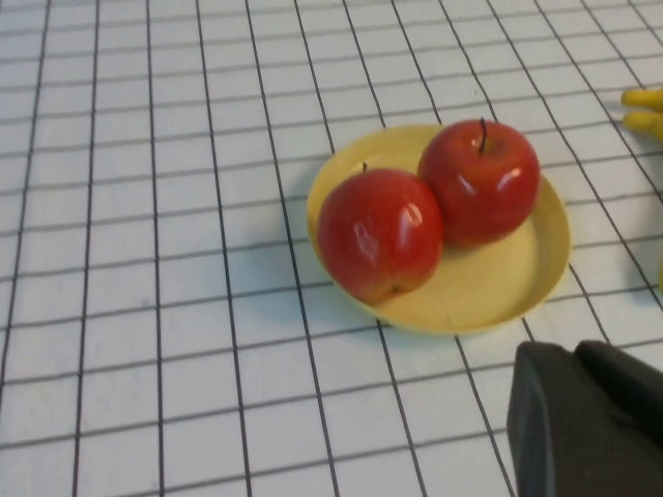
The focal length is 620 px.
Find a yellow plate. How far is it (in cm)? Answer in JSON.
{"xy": [484, 287], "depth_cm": 42.5}
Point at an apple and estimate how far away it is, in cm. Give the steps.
Location: (480, 168)
Edges: (459, 121), (507, 236)
Size in the image = √((507 − 459)² + (236 − 121)²) = 125 px
True size ≈ 8.1 cm
Depth = focal length × true size ÷ size in the image = 620 × 8.1 ÷ 125 = 40.2 cm
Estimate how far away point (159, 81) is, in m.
0.56
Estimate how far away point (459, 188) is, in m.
0.39
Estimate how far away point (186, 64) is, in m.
0.57
